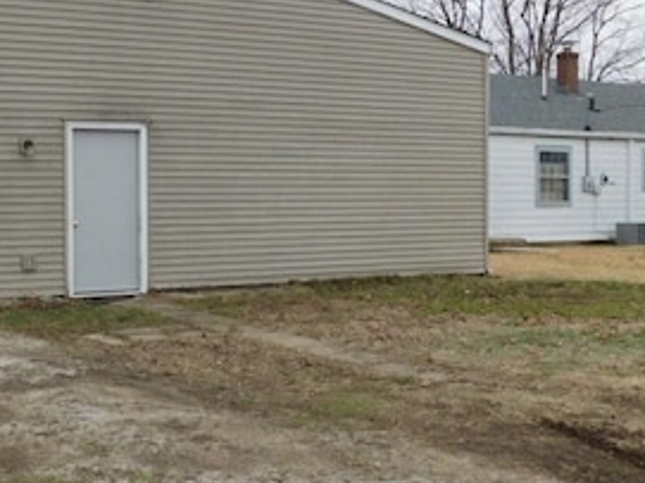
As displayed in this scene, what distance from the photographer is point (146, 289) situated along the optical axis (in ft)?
35.8

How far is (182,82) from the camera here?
1102 cm

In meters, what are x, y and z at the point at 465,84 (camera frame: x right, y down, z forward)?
(2.13, -2.41, 13.39)

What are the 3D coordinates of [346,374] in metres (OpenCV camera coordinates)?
(0.15, 0.98, 6.45)

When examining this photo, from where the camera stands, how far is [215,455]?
13.8 ft

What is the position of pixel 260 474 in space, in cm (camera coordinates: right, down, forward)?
(-29, 106, 393)

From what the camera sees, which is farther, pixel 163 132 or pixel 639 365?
pixel 163 132

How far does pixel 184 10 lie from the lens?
11.0 metres

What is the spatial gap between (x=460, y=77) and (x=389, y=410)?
350 inches

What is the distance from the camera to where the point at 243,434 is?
4.64m

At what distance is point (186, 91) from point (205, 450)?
7519 mm

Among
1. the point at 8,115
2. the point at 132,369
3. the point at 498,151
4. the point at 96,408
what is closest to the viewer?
the point at 96,408

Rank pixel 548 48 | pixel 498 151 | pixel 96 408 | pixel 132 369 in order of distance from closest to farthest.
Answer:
pixel 96 408
pixel 132 369
pixel 498 151
pixel 548 48

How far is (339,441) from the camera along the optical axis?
4.58m

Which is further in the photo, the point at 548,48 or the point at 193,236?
the point at 548,48

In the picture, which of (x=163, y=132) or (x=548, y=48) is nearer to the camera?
(x=163, y=132)

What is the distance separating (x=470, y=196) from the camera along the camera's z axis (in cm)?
1364

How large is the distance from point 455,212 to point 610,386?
7.38 m

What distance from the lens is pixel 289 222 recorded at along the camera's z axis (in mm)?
11941

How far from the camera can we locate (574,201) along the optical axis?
834 inches

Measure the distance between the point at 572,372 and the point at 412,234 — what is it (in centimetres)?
644

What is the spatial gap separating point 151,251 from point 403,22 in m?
5.10

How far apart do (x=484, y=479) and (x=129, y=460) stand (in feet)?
5.42
